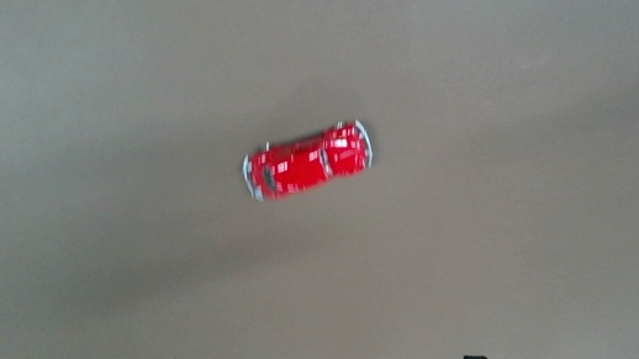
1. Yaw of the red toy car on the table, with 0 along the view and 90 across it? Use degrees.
73
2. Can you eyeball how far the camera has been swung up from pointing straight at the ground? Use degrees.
17
